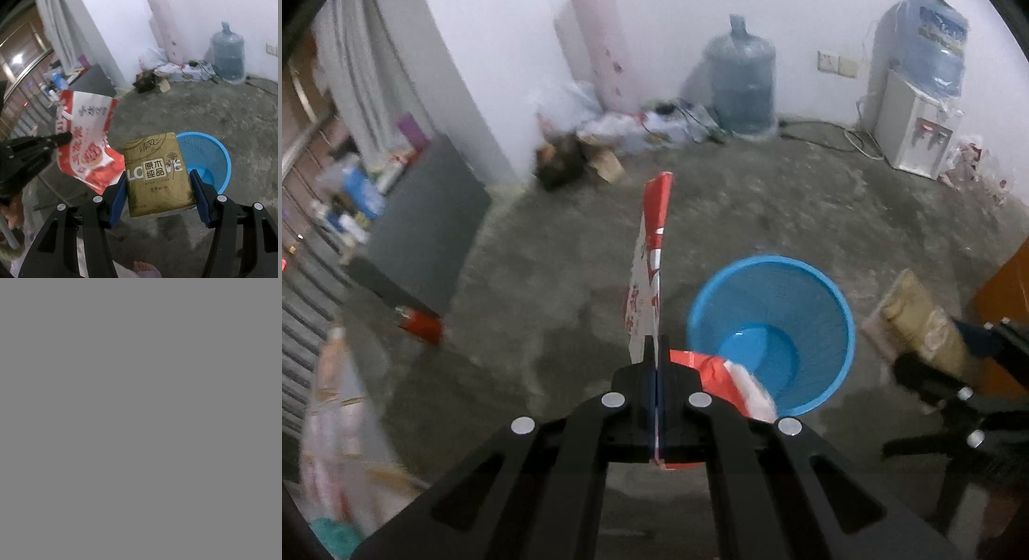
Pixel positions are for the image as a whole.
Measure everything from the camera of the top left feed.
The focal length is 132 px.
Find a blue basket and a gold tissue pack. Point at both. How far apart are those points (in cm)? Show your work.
Blue basket: pixel (205, 158), depth ≈ 50.8 cm
Gold tissue pack: pixel (158, 173), depth ≈ 10.2 cm
Offset across the image ≈ 19.4 cm
Depth offset = 50.8 - 10.2 = 40.6 cm
Total distance = √(offset across the image² + depth offset²) = √(19.4² + 40.6²) = 45.0 cm
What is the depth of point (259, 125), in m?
0.582
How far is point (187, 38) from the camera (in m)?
0.900
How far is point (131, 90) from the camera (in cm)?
119.0
